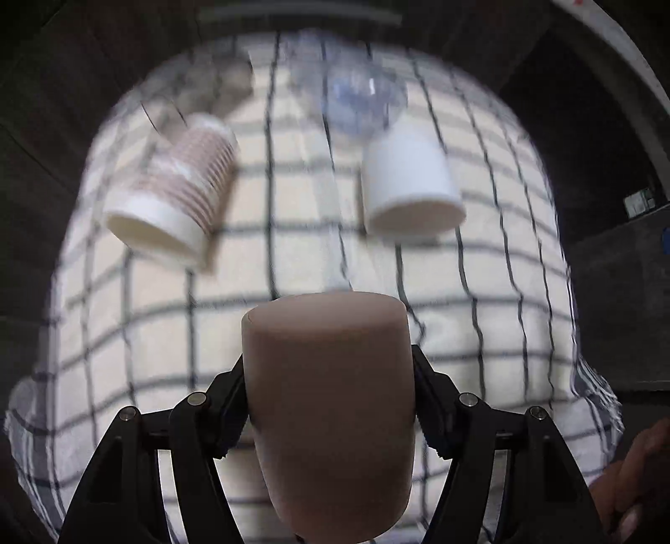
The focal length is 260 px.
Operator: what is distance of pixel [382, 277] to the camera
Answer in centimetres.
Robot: 18.5 cm
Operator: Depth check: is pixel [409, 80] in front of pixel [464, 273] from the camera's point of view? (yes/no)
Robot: no
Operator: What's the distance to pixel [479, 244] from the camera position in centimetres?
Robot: 20.4 cm
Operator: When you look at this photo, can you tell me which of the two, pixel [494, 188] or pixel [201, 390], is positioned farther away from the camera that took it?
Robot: pixel [494, 188]
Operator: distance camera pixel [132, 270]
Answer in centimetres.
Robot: 15.8 cm
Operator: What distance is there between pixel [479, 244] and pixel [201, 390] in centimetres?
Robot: 25.5 cm
